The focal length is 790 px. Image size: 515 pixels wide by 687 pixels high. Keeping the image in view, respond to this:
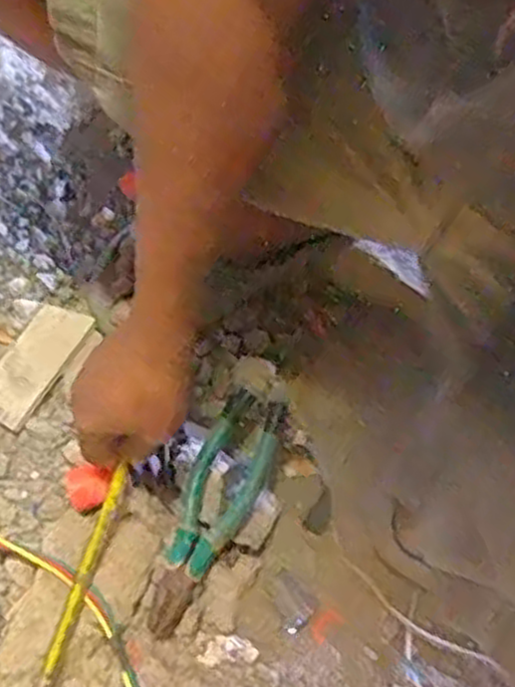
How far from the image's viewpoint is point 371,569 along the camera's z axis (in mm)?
662

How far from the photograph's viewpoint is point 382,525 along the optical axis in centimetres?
67.2

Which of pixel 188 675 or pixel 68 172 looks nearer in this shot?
pixel 188 675

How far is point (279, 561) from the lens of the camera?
0.66 m

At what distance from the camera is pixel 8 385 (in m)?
0.67

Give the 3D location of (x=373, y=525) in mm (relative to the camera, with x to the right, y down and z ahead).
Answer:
(95, 151, 673)

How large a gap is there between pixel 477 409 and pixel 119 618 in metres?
0.34

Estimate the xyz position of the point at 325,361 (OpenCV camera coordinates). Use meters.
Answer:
(0.058, 0.016, 0.701)

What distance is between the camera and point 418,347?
693 mm

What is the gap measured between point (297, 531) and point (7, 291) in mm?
333

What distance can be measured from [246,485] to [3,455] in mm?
210

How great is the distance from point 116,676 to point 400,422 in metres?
0.31

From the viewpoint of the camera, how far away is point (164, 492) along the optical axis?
67.0 cm

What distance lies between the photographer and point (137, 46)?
41.4 cm

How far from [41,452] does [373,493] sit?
284mm

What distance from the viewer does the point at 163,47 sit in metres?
0.42

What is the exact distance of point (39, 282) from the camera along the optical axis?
0.72 metres

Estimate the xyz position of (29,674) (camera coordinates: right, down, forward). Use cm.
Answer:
(-17.4, 25.2, 59.8)

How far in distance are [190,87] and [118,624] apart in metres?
0.41
